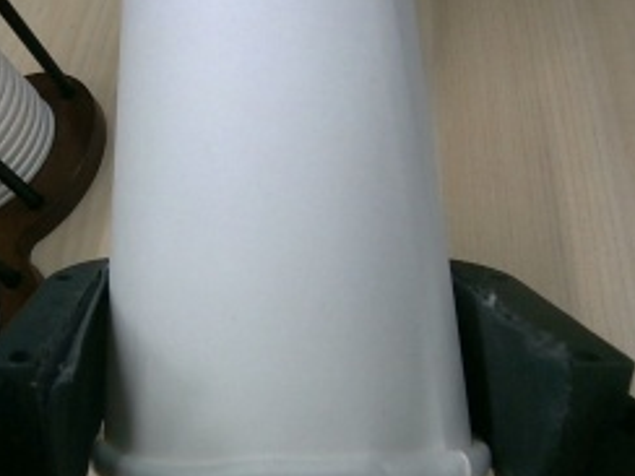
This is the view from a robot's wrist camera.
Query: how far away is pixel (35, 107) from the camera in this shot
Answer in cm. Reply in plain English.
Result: Seen from the camera, pixel (35, 107) lies at a depth of 24 centimeters.
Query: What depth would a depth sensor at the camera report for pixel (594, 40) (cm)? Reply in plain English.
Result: From the viewpoint of this photo, pixel (594, 40) is 22 centimeters away.
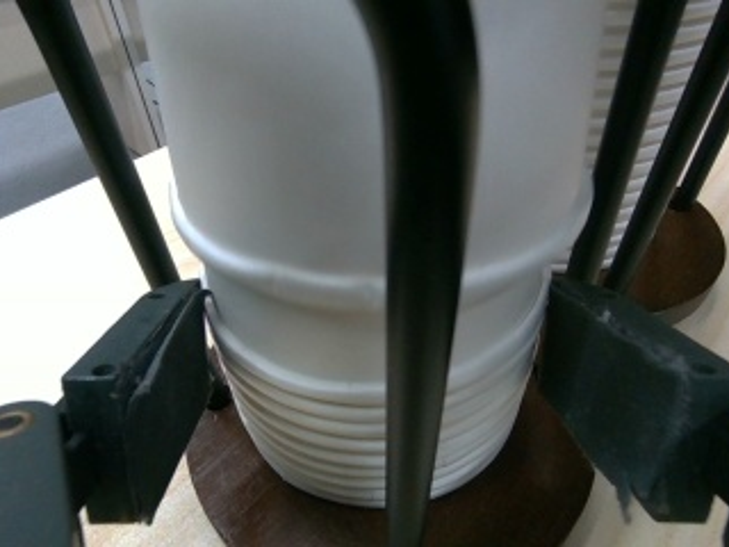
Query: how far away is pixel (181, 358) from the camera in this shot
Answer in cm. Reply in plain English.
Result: Seen from the camera, pixel (181, 358) lies at a depth of 8 centimeters.
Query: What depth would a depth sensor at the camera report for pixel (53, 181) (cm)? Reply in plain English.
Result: From the viewpoint of this photo, pixel (53, 181) is 156 centimeters away.
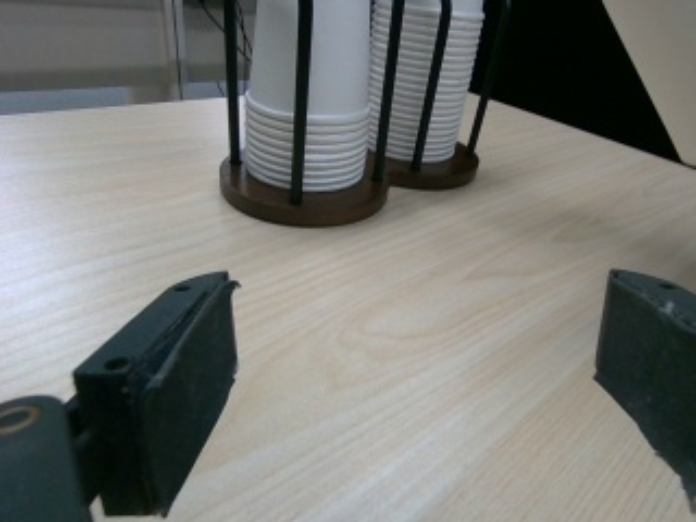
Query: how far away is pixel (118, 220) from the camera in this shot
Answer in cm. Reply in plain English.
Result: Seen from the camera, pixel (118, 220) lies at a depth of 26 centimeters.
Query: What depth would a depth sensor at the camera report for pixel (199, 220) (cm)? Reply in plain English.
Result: From the viewpoint of this photo, pixel (199, 220) is 26 centimeters away.
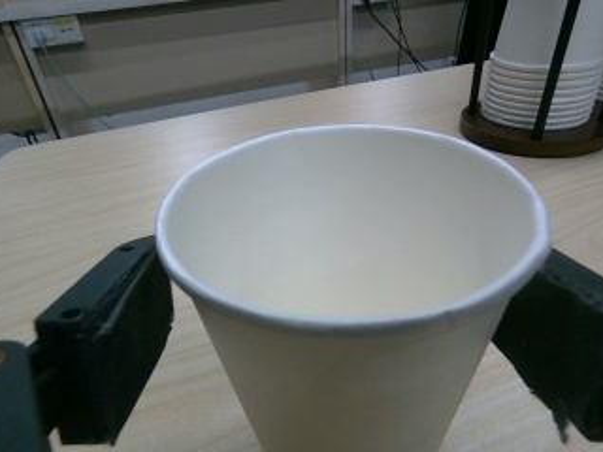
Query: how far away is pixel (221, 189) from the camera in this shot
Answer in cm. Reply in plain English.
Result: Seen from the camera, pixel (221, 189) lies at a depth of 9 centimeters.
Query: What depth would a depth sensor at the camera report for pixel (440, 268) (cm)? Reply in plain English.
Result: From the viewpoint of this photo, pixel (440, 268) is 10 centimeters away.
